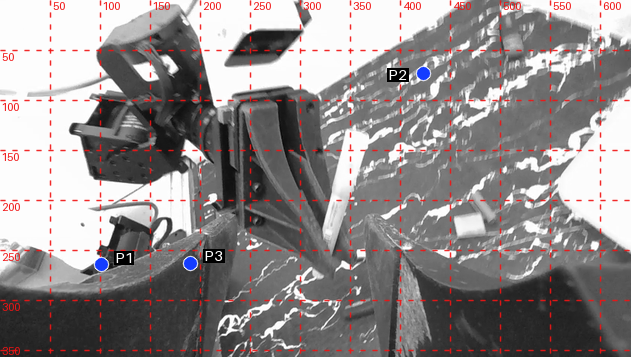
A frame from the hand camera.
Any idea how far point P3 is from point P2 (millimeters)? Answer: 584 millimetres.
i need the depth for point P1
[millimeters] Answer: 412 millimetres.
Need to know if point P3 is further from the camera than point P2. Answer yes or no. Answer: No.
